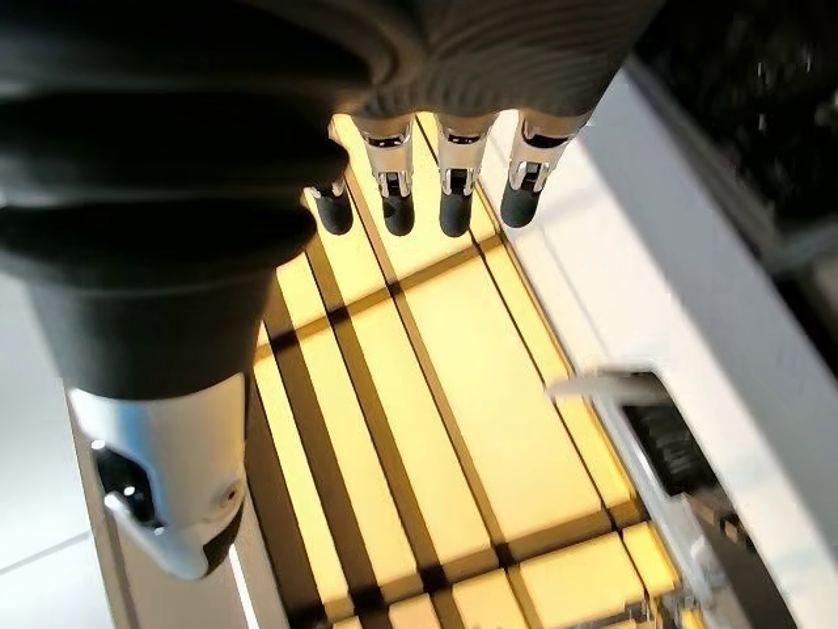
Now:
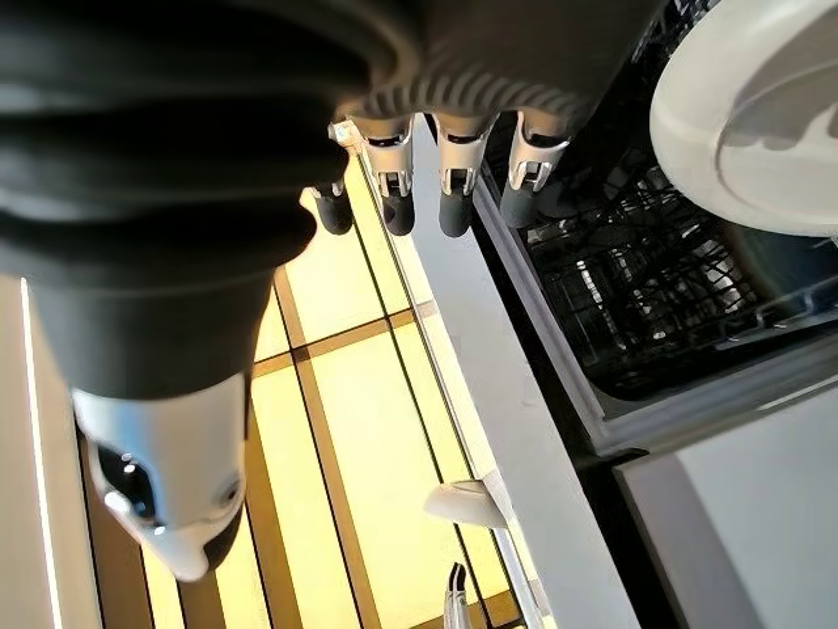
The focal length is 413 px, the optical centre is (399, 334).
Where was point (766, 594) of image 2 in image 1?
out of view
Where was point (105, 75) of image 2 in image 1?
on the gripper
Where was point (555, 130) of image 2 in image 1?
on the gripper
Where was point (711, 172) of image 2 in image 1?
out of view
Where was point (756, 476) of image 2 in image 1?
out of view
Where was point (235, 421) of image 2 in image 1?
on the gripper
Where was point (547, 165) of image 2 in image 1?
on the gripper
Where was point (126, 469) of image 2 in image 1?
on the gripper
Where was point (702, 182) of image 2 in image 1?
out of view
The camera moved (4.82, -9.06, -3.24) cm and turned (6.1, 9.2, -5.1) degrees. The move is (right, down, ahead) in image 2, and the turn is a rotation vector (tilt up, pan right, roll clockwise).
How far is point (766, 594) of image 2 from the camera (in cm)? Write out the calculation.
In image 1: out of view, so can't triangulate
Estimated depth ≈ 21.7 cm
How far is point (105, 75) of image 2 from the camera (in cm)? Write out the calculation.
In image 1: it moves with the camera, so can't triangulate
Estimated depth ≈ 4.1 cm
